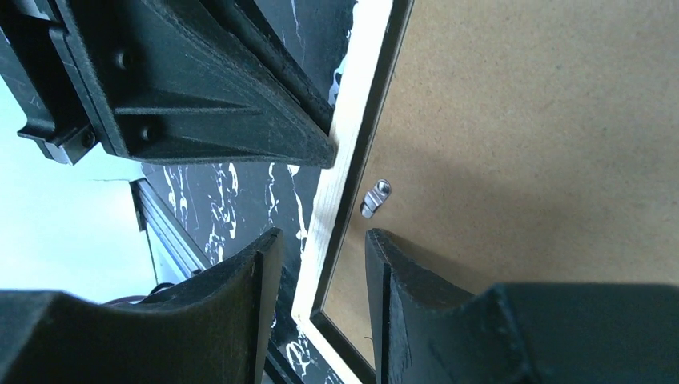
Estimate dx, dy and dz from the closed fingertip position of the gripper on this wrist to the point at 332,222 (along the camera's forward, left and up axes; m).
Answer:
(0.014, -0.004, 0.005)

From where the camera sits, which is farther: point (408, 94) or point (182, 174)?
point (182, 174)

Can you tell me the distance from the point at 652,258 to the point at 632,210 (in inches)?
0.50

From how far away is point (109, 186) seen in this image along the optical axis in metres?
0.521

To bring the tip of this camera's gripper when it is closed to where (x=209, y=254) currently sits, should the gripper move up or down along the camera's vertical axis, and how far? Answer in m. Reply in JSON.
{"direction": "down", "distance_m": 0.045}

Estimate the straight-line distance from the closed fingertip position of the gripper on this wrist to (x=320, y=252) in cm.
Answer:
3.0

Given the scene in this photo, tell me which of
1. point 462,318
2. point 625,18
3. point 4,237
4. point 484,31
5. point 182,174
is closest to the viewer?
point 462,318

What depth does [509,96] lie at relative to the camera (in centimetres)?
9.7

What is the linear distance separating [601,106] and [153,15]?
0.125 m

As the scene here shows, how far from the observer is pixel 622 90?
0.079 metres

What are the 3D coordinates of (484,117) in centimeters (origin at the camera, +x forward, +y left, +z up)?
(10.4, -4.3, 2.4)

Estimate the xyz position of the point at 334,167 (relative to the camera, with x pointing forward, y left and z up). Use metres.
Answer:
(0.150, 0.003, 0.012)

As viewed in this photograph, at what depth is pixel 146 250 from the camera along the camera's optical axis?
614 mm

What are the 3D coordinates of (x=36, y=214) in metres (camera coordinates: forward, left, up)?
(0.471, 0.417, -0.025)

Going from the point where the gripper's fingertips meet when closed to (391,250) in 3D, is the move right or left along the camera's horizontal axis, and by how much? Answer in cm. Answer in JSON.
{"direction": "right", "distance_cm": 2.5}

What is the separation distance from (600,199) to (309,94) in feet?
0.336

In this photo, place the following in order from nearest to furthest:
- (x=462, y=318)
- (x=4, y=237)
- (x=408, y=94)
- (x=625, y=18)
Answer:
(x=462, y=318)
(x=625, y=18)
(x=408, y=94)
(x=4, y=237)

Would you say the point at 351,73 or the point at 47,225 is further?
the point at 47,225

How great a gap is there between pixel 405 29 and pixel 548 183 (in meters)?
0.066

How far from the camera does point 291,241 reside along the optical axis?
23.0 centimetres

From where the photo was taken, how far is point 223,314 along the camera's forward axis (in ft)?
0.235

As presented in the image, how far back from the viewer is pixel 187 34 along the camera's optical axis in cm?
10.2

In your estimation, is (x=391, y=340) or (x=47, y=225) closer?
(x=391, y=340)

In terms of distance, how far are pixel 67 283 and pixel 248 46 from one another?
0.608 meters

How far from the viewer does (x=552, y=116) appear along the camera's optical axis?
91 millimetres

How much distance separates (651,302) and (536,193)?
0.236ft

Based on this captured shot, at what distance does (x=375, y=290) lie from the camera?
0.108m
